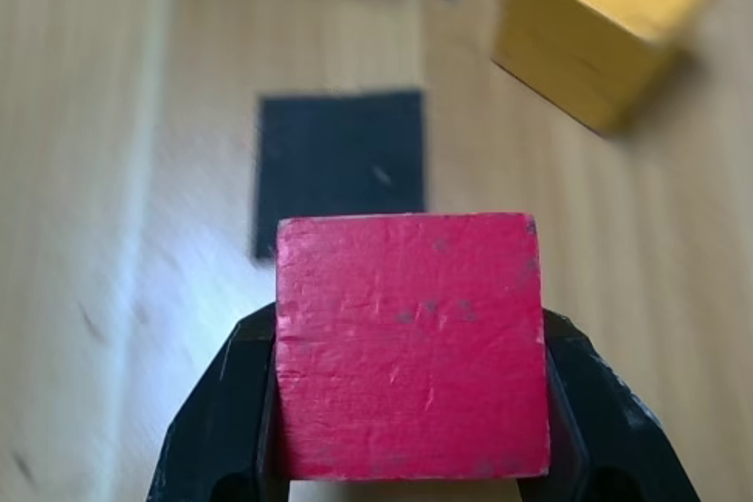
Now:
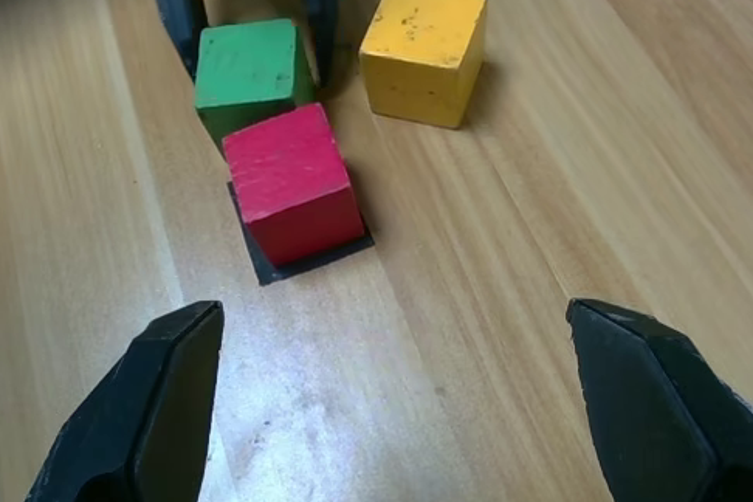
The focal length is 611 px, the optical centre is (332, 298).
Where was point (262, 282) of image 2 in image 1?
[252, 258]
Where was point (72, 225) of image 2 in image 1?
[39, 86]
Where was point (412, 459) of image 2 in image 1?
out of view
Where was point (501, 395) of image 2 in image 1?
out of view
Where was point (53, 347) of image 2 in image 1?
out of view
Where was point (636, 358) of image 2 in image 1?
on the gripper
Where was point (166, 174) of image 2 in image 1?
[184, 58]
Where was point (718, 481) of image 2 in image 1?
on the gripper
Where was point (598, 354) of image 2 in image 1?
on the gripper
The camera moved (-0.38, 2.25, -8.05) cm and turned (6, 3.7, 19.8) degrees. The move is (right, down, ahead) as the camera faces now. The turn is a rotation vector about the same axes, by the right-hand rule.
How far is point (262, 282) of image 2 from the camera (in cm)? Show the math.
Match in image 1: (252, 258)
Lens distortion: small
Without the rotation = (252, 258) rotated by (-6, -3.7, -19.8) degrees = (214, 357)
Parallax in y = 357 - 282 = 75 px
Pixels from centre = 357 - 298 = 59 px
Depth = (focal length × move down - pixels from centre × move ahead) / parallax = (611 × 2.25 - 59 × (-8.05)) / 75 = (1374.75 - (-474.95)) / 75 = 1849.7 / 75 = 24.7 cm
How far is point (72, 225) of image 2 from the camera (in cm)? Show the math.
Match in image 1: (39, 86)
Lens distortion: small
Without the rotation = (39, 86) rotated by (-6, -3.7, -19.8) degrees = (-49, 267)
Parallax in x = -49 - 72 = -121 px
Pixels from centre = -49 - 332 = -381 px
Depth = (focal length × move right - pixels from centre × move ahead) / parallax = (611 × (-0.38) - (-381) × (-8.05)) / (-121) = (-232.18 - 3067.05) / (-121) = -3299.23 / (-121) = 27.3 cm
